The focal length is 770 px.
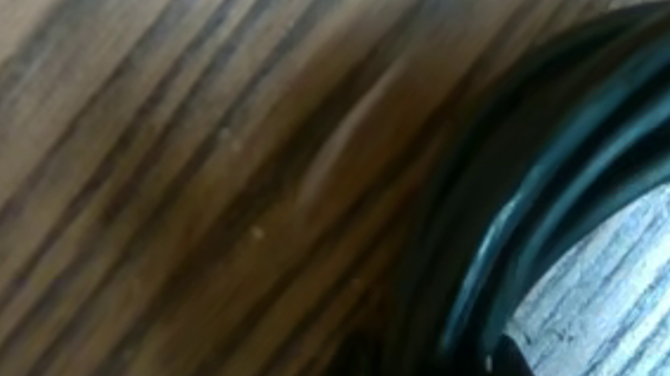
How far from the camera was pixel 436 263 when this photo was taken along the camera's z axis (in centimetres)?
8.5

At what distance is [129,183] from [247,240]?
1.6cm

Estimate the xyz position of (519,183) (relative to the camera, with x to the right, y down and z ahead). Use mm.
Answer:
(20, 0, 83)

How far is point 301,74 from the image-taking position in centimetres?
9.4

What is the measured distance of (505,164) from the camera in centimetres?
8.4

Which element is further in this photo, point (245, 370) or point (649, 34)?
point (245, 370)

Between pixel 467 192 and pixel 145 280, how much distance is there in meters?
0.042

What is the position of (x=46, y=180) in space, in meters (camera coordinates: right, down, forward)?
(-0.034, -0.001, 0.098)

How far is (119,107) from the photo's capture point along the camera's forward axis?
96 mm

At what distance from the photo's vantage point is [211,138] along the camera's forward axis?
0.096 m

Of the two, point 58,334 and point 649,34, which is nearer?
point 649,34

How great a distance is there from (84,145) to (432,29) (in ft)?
0.144

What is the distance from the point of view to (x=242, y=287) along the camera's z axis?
101mm

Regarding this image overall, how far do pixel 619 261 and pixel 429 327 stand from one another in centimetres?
3.2

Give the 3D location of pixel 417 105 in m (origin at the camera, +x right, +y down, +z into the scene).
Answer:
(0.010, -0.010, 0.095)

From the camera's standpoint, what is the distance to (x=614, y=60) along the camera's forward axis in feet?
0.271

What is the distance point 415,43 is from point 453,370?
0.038 meters

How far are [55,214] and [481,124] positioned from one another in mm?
53

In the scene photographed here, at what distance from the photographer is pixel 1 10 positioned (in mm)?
93

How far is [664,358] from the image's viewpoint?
10.2cm
